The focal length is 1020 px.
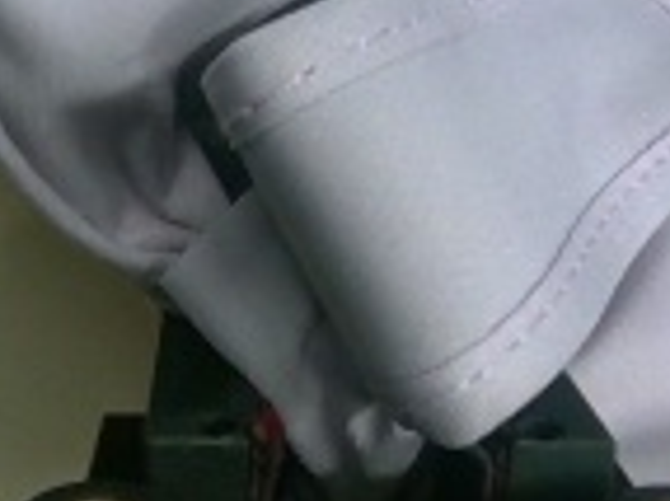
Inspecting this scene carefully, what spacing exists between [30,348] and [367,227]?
4.45 inches

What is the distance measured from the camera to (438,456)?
0.086 meters

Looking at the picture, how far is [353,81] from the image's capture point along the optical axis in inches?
3.03

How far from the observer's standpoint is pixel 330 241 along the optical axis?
75 mm

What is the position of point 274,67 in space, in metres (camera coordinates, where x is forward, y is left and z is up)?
(0.076, 0.005, 0.013)

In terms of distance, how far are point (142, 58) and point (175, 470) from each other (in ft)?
0.107

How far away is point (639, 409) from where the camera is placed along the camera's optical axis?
0.305ft

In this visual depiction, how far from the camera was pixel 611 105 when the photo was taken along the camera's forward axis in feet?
0.279

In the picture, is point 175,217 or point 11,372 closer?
point 175,217

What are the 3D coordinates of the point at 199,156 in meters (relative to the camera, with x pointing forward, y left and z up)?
(0.085, 0.012, 0.008)

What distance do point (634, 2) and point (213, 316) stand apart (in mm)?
46

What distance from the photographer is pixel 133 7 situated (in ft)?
0.263

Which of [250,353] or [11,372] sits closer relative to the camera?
[250,353]

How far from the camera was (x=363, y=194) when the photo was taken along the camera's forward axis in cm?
7.5

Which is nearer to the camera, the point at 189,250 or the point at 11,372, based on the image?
the point at 189,250

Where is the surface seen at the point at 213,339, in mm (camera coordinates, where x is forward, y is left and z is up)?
(86, 11, -8)

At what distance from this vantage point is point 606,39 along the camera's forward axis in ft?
0.290

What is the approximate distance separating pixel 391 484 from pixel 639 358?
0.084ft

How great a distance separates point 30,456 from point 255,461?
10.1 centimetres

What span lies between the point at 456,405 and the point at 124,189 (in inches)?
1.33

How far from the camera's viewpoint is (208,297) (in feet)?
0.273
